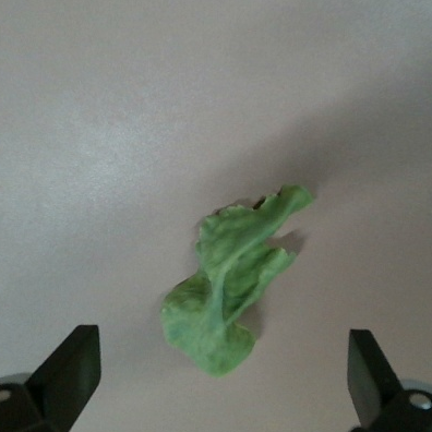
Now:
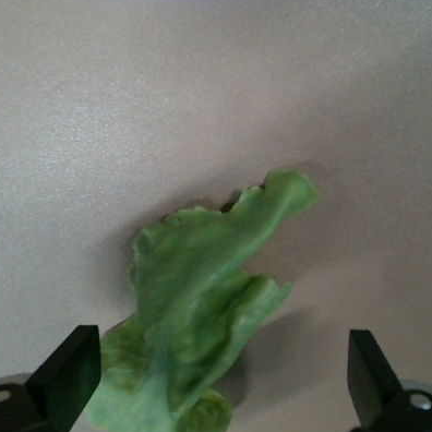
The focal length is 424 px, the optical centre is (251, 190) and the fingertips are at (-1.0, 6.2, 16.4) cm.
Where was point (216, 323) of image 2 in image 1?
[249, 275]
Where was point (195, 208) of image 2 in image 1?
[238, 206]
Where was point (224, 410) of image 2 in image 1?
[250, 336]
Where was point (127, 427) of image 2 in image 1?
[196, 334]
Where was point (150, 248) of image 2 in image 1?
[211, 229]
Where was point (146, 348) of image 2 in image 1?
[210, 285]
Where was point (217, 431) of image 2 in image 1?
[247, 346]
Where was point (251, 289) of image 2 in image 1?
[270, 255]
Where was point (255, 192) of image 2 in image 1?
[274, 197]
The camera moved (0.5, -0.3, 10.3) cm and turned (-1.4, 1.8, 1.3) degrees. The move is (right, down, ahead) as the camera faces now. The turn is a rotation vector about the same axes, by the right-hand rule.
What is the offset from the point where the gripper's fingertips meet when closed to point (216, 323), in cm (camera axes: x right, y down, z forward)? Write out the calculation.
Match in image 1: (249, 275)
Lens distortion: small
Corrected for the turn = (249, 275) rotated by (1.4, -1.8, -1.3) degrees = (238, 264)
Shift in y = 264 - 323 = -59 px
Pixels from centre = 264 - 190 = 74 px
Depth = (focal length · move down - pixels from centre · move ahead) / shift = (424 · (-0.3) - 74 · 10.3) / (-59) = (-127.2 - 762.2) / (-59) = -889.4 / (-59) = 15.1 cm
Right of the camera = (x - centre x) · depth / focal length = (216 - 251) · 15.1 / 424 = -1.2 cm
Down from the camera = (y - centre y) · depth / focal length = (323 - 190) · 15.1 / 424 = 4.7 cm
Offset = (right, down, depth) - fingertips = (-1.2, 4.7, 15.1) - (-1.0, 6.2, 16.4) = (-0.2, -1.5, -1.3) cm
Between the fingers? maybe
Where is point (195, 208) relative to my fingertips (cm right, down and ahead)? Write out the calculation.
Match in image 1: (238, 206)
Lens distortion: small
Corrected for the turn = (238, 206) rotated by (1.4, -1.8, -1.3) degrees = (225, 196)
Shift in x = 225 - 195 = 30 px
Pixels from centre = 225 - 251 = -26 px
Depth = (focal length · move right - pixels from centre · move ahead) / shift = (424 · 0.5 - (-26) · 10.3) / 30 = (212 - (-267.8)) / 30 = 479.8 / 30 = 16.0 cm
Right of the camera = (x - centre x) · depth / focal length = (195 - 251) · 16.0 / 424 = -2.1 cm
Down from the camera = (y - centre y) · depth / focal length = (208 - 190) · 16.0 / 424 = 0.7 cm
Offset = (right, down, depth) - fingertips = (-2.1, 0.7, 16.0) - (-1.0, 6.2, 16.4) = (-1.1, -5.5, -0.4) cm
Between the fingers? no
